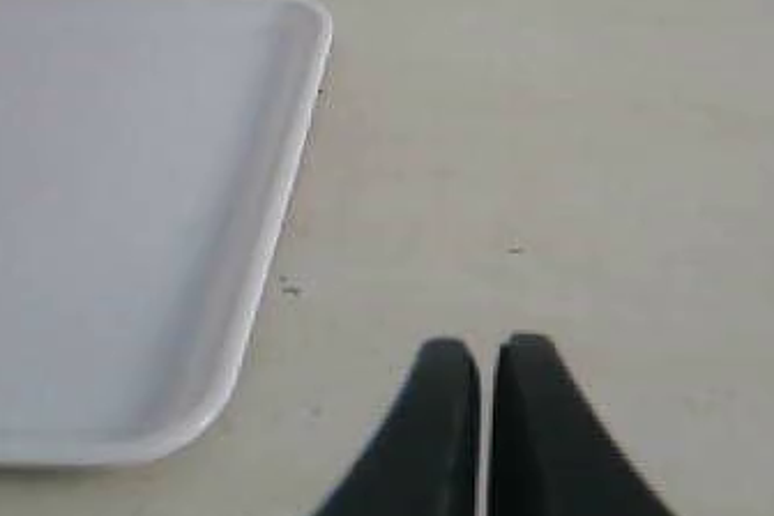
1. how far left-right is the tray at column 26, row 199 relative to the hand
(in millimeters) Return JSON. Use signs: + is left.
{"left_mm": 163}
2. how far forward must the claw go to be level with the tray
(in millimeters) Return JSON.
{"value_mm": 270}
